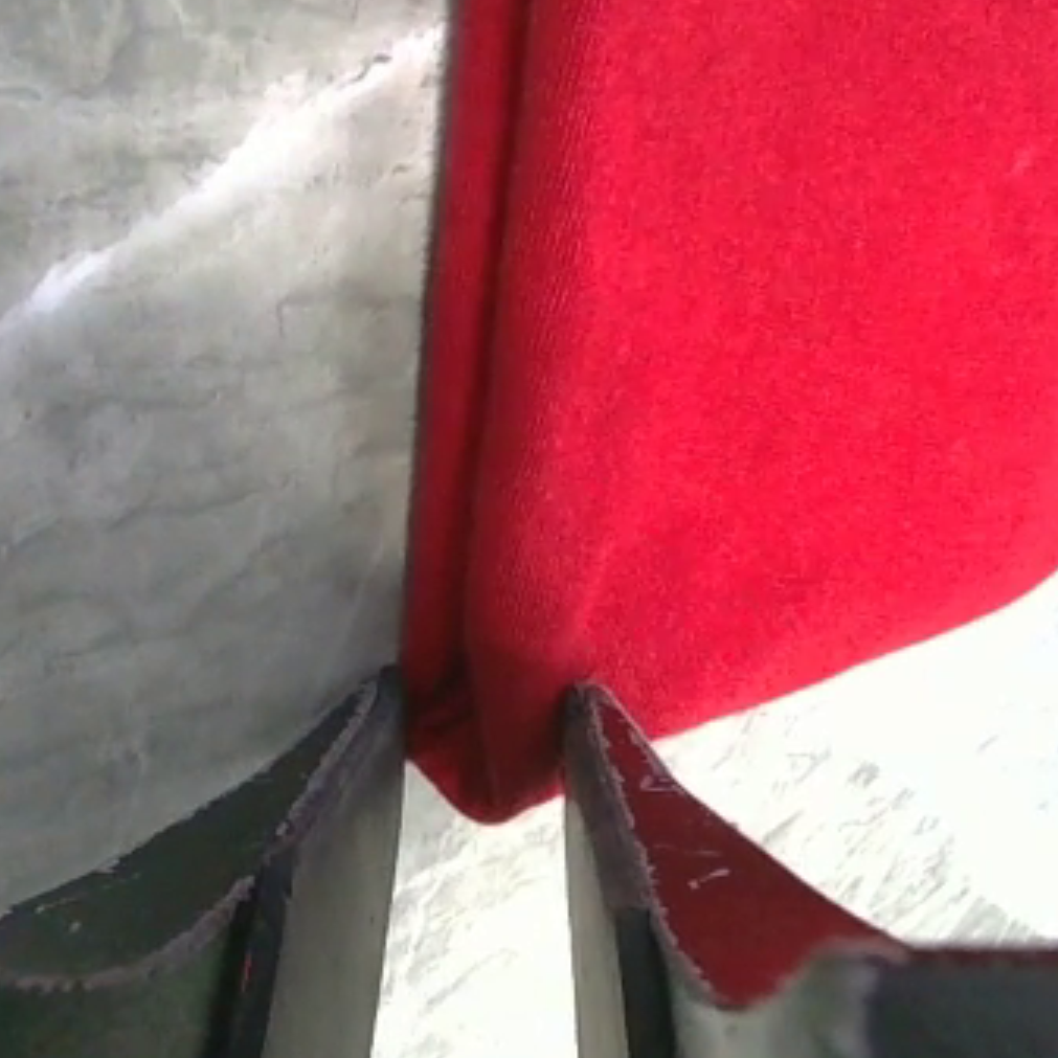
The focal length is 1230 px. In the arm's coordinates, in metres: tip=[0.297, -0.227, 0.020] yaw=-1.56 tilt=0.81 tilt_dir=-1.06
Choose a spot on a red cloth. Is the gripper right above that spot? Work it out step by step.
Red cloth: pixel (905, 152)
Where the gripper would land: (464, 695)
Error right in the image ~ 0.071 m
Error up in the image ~ 0.056 m
Image right, in the arm's axes = (cos(yaw), sin(yaw)) = (cos(-1.56), sin(-1.56)) = (0.011, -1.000)
Image up, in the arm's axes = (-sin(yaw), cos(yaw)) = (1.000, 0.011)
Move = error right * image right + error up * image up = 0.071 * (0.011, -1.000) + 0.056 * (1.000, 0.011) = (0.057, -0.070) m
Goal = tip + move = (0.297, -0.227) + (0.057, -0.070) = (0.354, -0.297) m
Distance to move = sqrt(0.057**2 + (-0.070)**2) = 0.090 m
Lined up (within 0.02 m)? 0.090 >= 0.02, so no
